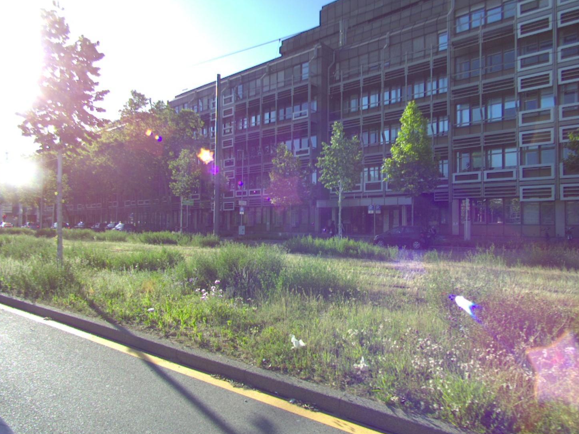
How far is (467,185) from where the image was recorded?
32025mm

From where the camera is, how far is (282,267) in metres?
8.00

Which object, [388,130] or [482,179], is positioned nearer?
[482,179]

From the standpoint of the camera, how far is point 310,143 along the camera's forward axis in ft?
141

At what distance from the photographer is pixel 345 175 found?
1840cm

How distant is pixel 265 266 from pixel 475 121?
2968 centimetres

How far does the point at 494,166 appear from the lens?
31.8 metres

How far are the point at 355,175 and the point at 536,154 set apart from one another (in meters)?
19.2

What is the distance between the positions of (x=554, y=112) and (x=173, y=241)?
27.5m

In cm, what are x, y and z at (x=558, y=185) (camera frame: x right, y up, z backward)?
(1908, 219, -2789)

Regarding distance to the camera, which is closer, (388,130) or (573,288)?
(573,288)

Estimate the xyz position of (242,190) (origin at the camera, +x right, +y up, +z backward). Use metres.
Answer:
(-6.15, 3.34, -52.16)

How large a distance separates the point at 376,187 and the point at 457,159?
938 cm

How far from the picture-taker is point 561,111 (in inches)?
1102

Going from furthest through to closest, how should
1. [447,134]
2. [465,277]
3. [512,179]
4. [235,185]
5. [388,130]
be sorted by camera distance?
[235,185] > [388,130] > [447,134] > [512,179] > [465,277]

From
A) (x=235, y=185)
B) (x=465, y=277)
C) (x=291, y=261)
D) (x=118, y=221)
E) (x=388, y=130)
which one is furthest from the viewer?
(x=118, y=221)

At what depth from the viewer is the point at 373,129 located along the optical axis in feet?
138

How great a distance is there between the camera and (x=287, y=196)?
38.9 metres

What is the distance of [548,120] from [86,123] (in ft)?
100

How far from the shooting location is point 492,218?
105 feet

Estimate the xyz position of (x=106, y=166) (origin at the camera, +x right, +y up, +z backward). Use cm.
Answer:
(-2180, 585, -4761)

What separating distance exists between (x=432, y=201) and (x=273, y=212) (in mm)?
19211
